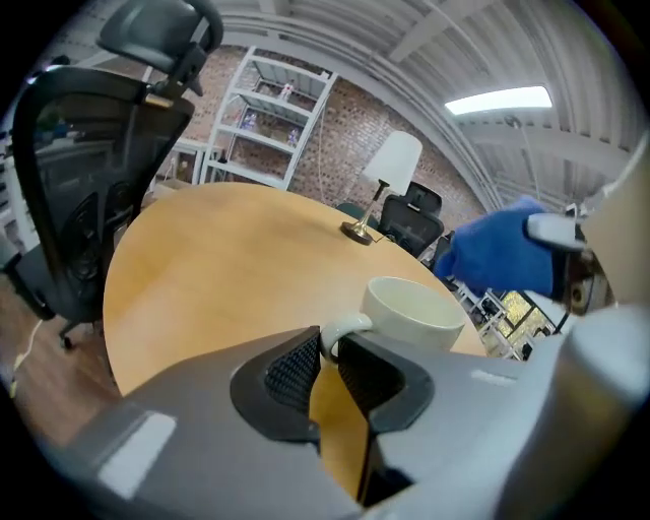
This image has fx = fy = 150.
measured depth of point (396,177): 0.40 metres
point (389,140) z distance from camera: 0.40 metres
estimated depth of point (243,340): 0.12 metres
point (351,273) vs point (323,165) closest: Point (351,273)
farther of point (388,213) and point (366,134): Point (366,134)
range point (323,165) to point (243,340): 2.42 metres
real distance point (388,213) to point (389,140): 0.86 metres
